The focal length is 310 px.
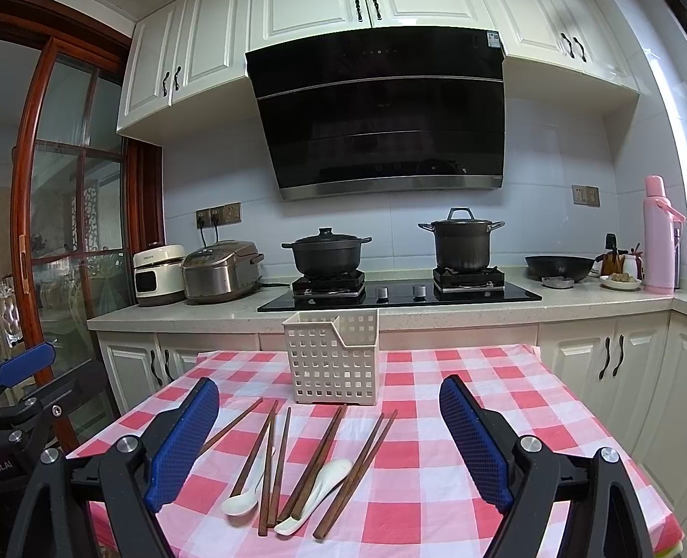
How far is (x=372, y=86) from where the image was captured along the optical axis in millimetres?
931

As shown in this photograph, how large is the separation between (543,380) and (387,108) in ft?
3.182

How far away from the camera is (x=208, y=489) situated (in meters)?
0.281

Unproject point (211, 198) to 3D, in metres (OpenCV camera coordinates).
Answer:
(-0.646, -0.406, 1.394)

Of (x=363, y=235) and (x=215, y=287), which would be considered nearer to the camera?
(x=215, y=287)

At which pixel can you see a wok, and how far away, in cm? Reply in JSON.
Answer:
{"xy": [559, 266], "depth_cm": 95.0}

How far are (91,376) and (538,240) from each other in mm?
1484

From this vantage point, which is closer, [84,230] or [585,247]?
[84,230]

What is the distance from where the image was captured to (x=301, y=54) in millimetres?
868

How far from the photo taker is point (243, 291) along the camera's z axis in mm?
1116

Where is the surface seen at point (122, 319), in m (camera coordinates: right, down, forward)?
(-0.802, 0.134, 0.904)

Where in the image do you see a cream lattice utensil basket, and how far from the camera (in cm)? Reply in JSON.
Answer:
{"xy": [332, 361], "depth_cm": 47.9}

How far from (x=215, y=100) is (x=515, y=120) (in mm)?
1315

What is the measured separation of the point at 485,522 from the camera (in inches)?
8.22

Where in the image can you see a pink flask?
(659, 236)

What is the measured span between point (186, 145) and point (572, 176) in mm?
1938

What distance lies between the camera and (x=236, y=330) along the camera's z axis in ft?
2.583

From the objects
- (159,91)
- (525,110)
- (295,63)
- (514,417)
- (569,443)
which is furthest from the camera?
(525,110)

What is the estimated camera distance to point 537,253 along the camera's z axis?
1187 mm

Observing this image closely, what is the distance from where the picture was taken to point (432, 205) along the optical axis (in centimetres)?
124.2
